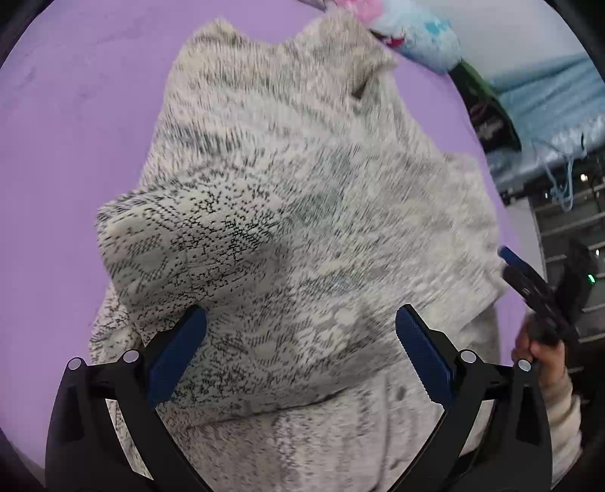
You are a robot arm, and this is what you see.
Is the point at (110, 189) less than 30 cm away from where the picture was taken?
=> Yes
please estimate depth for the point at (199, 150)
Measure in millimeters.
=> Depth: 120 mm.
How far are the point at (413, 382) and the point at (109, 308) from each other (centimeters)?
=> Looks like 26 cm.
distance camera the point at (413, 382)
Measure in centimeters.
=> The depth is 19 cm.
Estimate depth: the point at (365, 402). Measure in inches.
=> Depth: 6 in.
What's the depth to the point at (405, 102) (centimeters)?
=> Somewhere near 38 cm.
